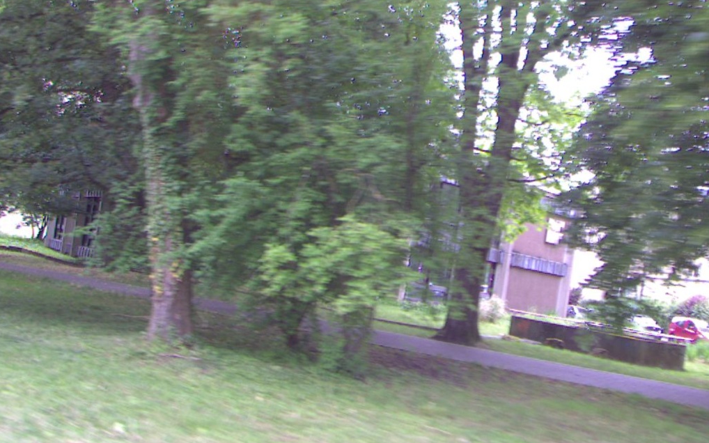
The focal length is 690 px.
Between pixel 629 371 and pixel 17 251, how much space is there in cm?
3469

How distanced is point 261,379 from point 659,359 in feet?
48.1

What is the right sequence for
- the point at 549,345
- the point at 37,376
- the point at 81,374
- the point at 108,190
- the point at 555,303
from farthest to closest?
1. the point at 555,303
2. the point at 549,345
3. the point at 108,190
4. the point at 81,374
5. the point at 37,376

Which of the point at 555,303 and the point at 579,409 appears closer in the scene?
the point at 579,409

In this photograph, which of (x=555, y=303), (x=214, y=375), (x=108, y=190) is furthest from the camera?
(x=555, y=303)

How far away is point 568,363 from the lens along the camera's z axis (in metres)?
14.9

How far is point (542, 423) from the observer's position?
8.12 meters

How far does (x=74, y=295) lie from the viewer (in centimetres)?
1839

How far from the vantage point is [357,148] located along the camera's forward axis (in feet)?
29.1

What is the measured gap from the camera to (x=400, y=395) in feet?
30.0

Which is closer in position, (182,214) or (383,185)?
(383,185)

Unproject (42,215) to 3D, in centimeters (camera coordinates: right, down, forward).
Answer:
(-597, -6, 1452)

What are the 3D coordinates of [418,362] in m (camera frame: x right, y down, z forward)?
(1.19, 2.50, 12.53)

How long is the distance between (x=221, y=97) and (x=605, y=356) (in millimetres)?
13680

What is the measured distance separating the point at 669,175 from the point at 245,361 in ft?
21.4

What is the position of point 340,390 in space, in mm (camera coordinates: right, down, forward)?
(-171, 2095, 8844)

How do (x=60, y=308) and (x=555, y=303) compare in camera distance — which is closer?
(x=60, y=308)

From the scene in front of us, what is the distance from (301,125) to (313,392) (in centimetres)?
324

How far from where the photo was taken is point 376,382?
9.82m

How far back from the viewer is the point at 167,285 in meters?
10.0

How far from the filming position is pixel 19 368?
758 cm

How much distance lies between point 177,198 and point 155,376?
274 cm

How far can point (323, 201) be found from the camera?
924cm
